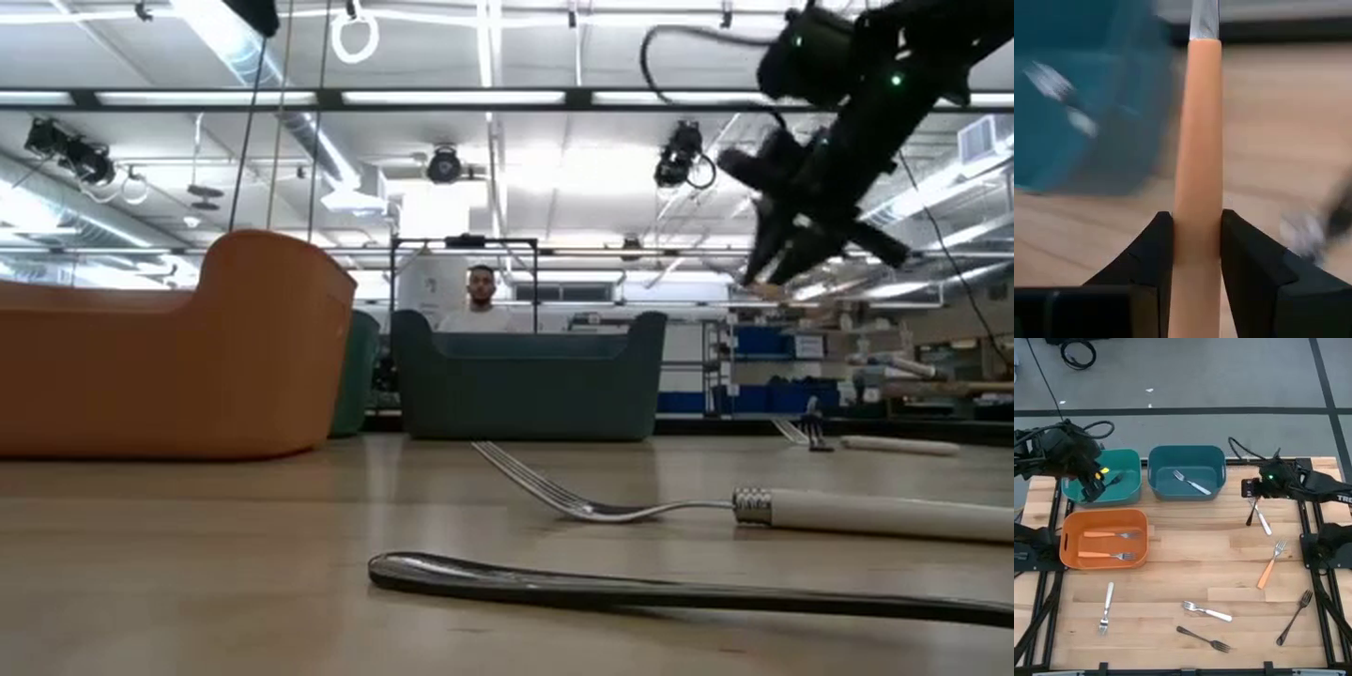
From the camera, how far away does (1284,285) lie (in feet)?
0.196

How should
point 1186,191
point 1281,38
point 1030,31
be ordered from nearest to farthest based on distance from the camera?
point 1186,191, point 1281,38, point 1030,31

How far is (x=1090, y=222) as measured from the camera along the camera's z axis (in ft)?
0.940

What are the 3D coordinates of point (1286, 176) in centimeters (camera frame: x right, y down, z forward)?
(8.0, 0.6, 23.7)

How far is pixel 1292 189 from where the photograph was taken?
233 mm

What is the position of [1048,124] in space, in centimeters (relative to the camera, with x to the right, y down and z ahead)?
(-15.3, -5.1, 33.7)

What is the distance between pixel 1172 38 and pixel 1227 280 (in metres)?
0.259

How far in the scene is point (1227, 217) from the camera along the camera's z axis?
0.101 m

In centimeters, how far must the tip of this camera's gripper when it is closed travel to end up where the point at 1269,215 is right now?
13.9

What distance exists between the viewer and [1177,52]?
29.2cm

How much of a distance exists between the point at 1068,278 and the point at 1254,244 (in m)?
0.251

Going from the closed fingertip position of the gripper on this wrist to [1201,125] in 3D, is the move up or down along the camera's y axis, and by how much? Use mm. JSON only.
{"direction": "up", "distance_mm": 33}

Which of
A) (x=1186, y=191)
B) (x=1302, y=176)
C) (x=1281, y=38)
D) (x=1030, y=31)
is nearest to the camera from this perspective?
(x=1186, y=191)

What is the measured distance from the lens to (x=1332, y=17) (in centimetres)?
24.6

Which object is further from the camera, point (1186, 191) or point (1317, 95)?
point (1317, 95)

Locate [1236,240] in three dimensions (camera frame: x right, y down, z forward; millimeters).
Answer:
(15, 20, 85)

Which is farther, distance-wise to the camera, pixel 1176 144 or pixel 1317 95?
pixel 1176 144

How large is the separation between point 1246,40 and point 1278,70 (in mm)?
43

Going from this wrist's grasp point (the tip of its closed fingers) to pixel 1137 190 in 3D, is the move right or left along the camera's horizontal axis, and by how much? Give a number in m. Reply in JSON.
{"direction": "left", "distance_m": 0.048}

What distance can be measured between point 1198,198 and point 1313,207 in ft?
0.513

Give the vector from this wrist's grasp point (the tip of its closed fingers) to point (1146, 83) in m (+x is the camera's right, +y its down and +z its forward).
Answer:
(-0.035, -0.084, 0.121)

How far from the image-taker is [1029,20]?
30.4 centimetres

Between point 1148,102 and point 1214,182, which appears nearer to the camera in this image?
point 1214,182

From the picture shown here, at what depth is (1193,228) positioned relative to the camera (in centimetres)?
9.8

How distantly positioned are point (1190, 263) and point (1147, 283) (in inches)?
1.63

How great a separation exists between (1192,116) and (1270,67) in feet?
0.634

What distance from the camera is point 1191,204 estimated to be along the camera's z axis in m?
0.099
